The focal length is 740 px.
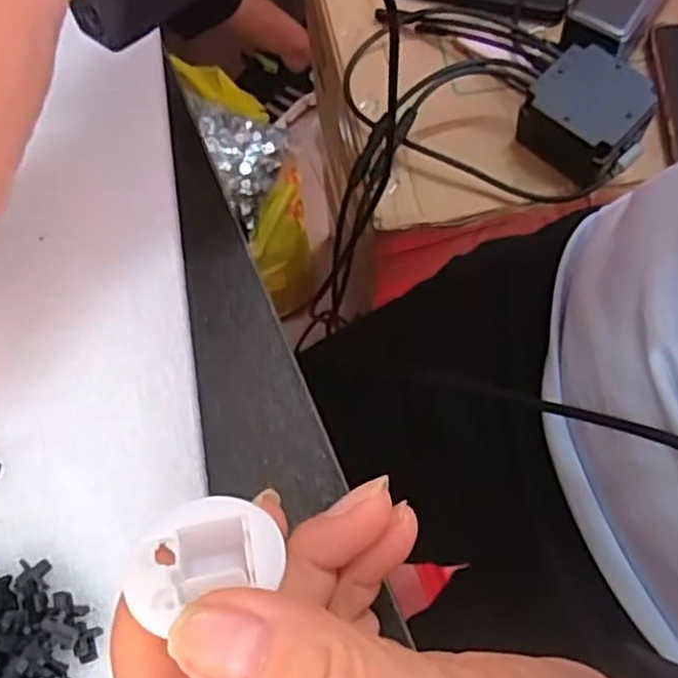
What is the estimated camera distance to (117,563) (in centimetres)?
20.1

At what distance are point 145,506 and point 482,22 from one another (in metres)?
0.544

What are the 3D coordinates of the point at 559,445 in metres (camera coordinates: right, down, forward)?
(0.105, 0.051, 0.340)

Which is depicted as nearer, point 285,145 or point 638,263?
point 638,263

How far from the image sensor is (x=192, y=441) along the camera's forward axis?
0.219 meters

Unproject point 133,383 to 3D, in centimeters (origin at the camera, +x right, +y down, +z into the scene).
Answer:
(-6.1, 1.4, 22.5)

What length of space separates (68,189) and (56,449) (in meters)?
0.088

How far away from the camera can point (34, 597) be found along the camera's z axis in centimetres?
19.6

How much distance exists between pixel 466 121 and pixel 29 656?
521 mm

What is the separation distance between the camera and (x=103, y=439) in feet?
0.715

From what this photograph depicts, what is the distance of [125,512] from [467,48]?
1.753 ft

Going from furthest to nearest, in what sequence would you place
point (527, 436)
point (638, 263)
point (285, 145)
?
point (285, 145)
point (527, 436)
point (638, 263)

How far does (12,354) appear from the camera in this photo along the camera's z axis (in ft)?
0.768

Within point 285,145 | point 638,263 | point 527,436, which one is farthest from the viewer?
point 285,145

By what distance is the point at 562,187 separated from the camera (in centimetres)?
57.6

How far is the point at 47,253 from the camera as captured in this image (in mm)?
246

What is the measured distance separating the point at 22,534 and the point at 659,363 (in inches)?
9.19

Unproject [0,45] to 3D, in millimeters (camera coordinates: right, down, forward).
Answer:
(-73, -63, 171)

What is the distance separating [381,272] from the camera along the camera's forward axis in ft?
2.147

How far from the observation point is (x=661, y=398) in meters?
0.281
